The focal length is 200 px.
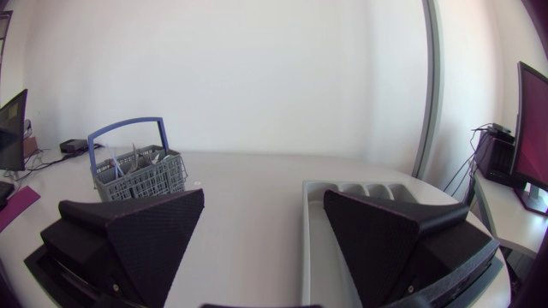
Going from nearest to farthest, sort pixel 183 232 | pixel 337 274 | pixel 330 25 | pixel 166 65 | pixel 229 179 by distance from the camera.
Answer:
pixel 183 232 → pixel 337 274 → pixel 229 179 → pixel 330 25 → pixel 166 65

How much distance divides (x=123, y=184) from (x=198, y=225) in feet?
0.590

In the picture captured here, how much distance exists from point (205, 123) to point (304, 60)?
0.477 metres

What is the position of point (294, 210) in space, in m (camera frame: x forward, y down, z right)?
(0.437, 0.156, 0.066)

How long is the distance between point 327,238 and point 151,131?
0.850m

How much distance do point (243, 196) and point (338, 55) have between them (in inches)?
24.58

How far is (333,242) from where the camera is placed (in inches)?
12.76

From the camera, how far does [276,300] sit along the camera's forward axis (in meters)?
0.211

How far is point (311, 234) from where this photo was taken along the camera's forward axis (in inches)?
13.76

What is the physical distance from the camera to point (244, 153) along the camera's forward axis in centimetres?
80.6

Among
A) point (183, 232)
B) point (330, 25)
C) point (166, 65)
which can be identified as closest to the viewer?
point (183, 232)

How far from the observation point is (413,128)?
740 mm

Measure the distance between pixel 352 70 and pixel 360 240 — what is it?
0.773m

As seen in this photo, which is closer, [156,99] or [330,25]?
[330,25]

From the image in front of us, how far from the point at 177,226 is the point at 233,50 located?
29.34 inches

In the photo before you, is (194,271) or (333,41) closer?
(194,271)

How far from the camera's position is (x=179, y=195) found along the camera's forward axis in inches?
3.03

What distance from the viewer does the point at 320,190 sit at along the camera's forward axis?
44.6 cm

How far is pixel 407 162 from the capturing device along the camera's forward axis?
0.794 meters

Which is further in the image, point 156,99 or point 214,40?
point 156,99

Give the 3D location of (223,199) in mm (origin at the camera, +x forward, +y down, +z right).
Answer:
(473, 142, -110)

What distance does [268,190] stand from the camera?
0.527 meters

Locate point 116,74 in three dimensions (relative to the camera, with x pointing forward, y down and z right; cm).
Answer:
(72.5, -35.6, -75.7)
